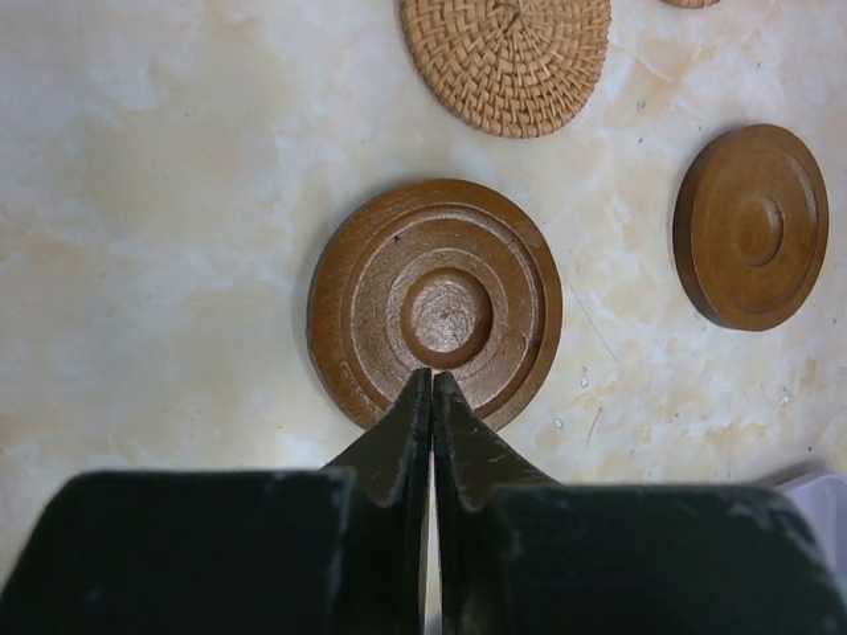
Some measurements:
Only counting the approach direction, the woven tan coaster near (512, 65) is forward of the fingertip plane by 14 centimeters.
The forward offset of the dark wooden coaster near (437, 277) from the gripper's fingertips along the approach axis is 7 centimeters.
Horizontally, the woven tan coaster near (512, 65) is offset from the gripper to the right.
